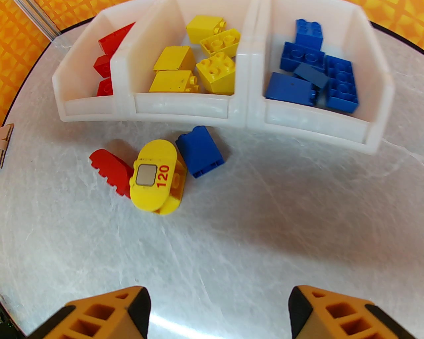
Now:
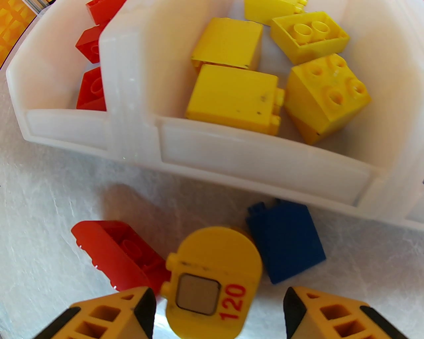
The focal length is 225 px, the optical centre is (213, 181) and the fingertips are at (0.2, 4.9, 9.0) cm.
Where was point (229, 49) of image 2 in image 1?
[170, 62]
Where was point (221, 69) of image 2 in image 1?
[165, 72]
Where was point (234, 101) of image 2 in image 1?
[169, 84]
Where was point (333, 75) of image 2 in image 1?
[213, 62]
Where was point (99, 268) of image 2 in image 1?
[103, 176]
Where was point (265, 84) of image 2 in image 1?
[184, 75]
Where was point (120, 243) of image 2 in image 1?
[115, 158]
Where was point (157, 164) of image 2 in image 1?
[134, 115]
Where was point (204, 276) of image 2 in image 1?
[149, 163]
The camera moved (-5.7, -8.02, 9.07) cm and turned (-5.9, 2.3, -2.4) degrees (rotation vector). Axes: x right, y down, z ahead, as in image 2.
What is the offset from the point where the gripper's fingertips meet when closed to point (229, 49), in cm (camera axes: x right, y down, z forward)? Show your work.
Same point in image 1: (170, 62)
Lens distortion: too large to triangulate
Estimated depth ~ 10.2 cm
Right of the camera ~ 0.8 cm
Down from the camera ~ -7.0 cm
Offset = (right, down, depth) - fingertips = (0.8, -7.0, 10.2) - (0.2, 4.9, 9.0) = (0.6, -11.9, 1.2) cm
If I closed now, would that point be between the fingertips? no
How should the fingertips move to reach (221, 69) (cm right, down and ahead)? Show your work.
Same point in image 1: (165, 72)
Lens distortion: too large to triangulate
Estimated depth ~ 10.0 cm
Right of the camera ~ 0.4 cm
Down from the camera ~ -5.5 cm
Offset = (right, down, depth) - fingertips = (0.4, -5.5, 10.0) - (0.2, 4.9, 9.0) = (0.2, -10.4, 1.0) cm
If I closed now, would that point be between the fingertips? no
